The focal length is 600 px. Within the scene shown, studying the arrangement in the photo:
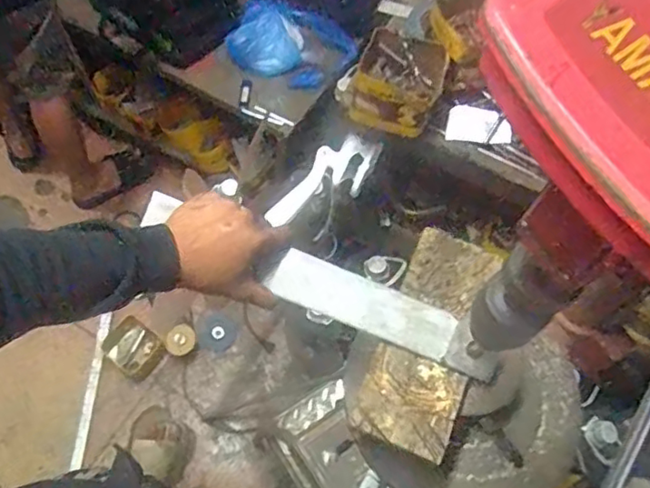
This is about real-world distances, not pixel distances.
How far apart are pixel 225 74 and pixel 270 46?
139mm

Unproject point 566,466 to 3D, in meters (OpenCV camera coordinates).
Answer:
(0.247, 0.228, 0.626)

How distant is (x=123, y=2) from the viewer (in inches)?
54.55

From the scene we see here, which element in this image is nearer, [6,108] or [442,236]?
[442,236]

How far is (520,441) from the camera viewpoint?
2.062 ft

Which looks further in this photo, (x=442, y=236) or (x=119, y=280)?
(x=442, y=236)

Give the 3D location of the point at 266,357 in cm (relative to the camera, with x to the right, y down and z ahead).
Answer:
(-15.4, 29.8, 156.6)

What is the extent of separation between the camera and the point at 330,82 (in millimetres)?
1345

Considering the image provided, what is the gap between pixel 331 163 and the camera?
1.020m

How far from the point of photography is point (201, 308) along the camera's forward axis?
158.1cm

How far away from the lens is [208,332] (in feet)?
5.105

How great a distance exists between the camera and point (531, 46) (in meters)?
0.250

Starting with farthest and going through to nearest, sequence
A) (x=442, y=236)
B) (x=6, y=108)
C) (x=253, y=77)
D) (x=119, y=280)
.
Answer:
(x=6, y=108), (x=253, y=77), (x=442, y=236), (x=119, y=280)

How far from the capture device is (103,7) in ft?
4.630

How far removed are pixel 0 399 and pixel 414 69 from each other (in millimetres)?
1244

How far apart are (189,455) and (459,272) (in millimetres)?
1018

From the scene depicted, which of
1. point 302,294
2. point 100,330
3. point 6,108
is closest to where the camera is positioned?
point 302,294

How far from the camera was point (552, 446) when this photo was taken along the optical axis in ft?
2.061

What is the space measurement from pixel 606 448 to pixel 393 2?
3.038 feet

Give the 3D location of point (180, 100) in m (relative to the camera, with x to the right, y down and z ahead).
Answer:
(-0.355, -0.351, 1.459)

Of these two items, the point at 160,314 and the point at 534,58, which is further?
the point at 160,314

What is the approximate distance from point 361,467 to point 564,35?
0.851 meters

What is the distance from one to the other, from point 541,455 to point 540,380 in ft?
0.259
